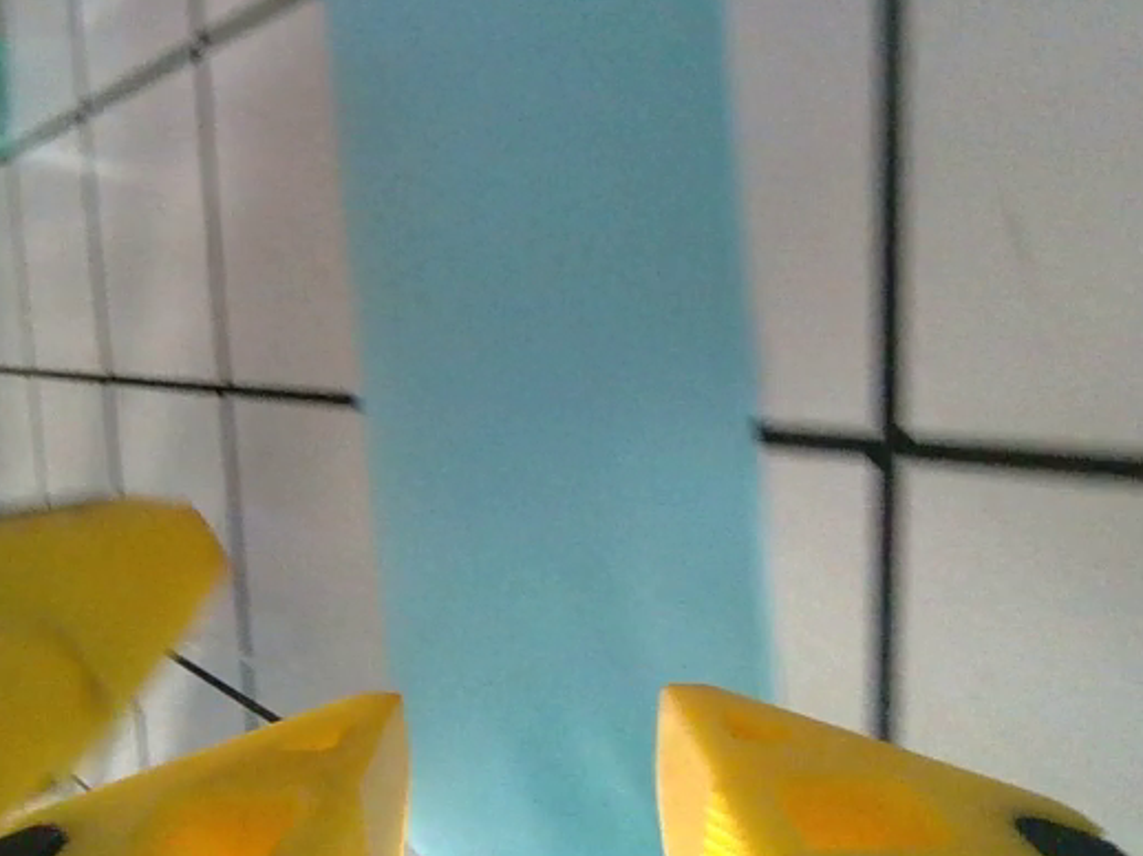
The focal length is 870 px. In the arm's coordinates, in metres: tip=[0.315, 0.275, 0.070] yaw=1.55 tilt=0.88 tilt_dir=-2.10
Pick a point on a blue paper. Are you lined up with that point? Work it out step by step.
Blue paper: at (532, 60)
Where the gripper would land if lowered vertically: (803, 615)
Gap right in the image ≈ -0.051 m
Gap up in the image ≈ 0.094 m
Image right, in the arm's axes = (cos(yaw), sin(yaw)) = (cos(1.55), sin(1.55)) = (0.021, 1.000)
Image up, in the arm's axes = (-sin(yaw), cos(yaw)) = (-1.000, 0.021)
Move = gap right × image right + gap up × image up = -0.051 × (0.021, 1.000) + 0.094 × (-1.000, 0.021) = (-0.095, -0.049) m
Goal = tip + move = (0.315, 0.275) + (-0.095, -0.049) = (0.220, 0.226) m
Length of the move = √((-0.095)² + (-0.049)²) = 0.107 m
Lined up (within 0.02 m)? 0.107 ≥ 0.02, so no
